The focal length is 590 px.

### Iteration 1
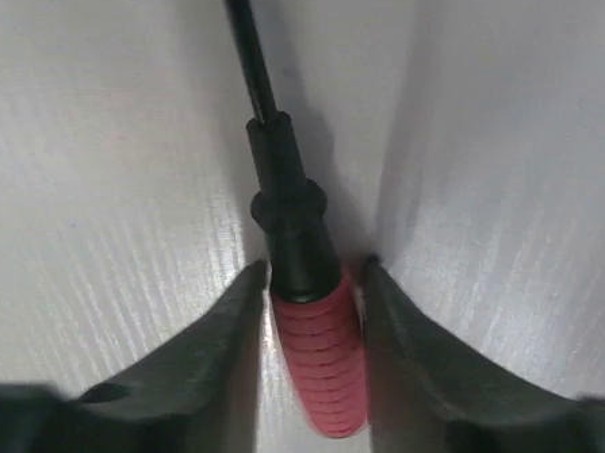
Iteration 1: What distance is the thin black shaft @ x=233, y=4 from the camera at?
100 millimetres.

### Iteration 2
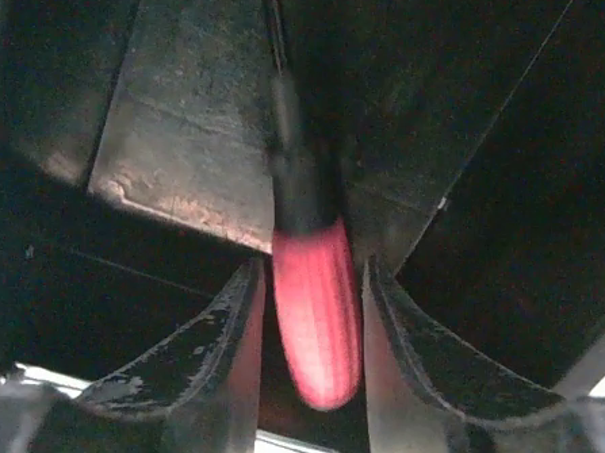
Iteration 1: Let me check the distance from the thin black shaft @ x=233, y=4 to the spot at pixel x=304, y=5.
13 millimetres.
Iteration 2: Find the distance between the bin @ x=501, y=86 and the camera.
160 millimetres.
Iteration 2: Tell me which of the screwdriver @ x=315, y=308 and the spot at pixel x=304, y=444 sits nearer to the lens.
The screwdriver @ x=315, y=308.
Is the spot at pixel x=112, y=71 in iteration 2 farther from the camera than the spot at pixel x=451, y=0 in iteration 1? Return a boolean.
True
